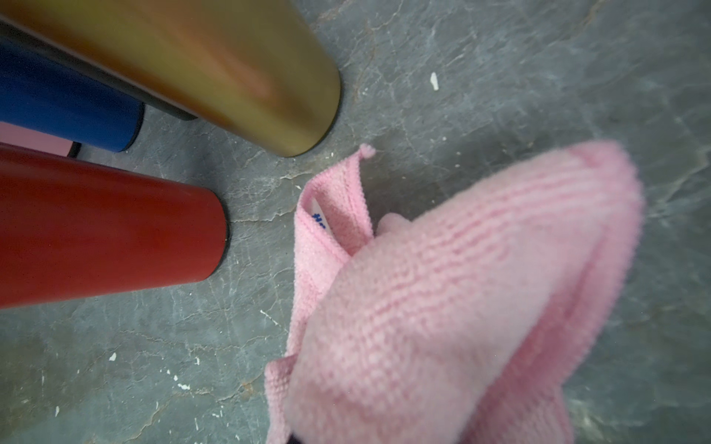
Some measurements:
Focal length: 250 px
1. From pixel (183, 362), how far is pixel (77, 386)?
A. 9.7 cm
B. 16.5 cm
B.
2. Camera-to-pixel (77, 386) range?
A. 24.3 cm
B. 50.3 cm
A.
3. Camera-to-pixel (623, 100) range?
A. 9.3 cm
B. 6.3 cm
A.
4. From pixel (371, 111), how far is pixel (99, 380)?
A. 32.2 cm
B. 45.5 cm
A.
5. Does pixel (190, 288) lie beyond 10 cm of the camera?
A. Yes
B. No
A.
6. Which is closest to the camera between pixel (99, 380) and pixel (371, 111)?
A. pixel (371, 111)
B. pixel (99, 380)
A.
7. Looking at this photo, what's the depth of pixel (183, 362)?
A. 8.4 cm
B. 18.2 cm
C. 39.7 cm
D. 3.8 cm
B.
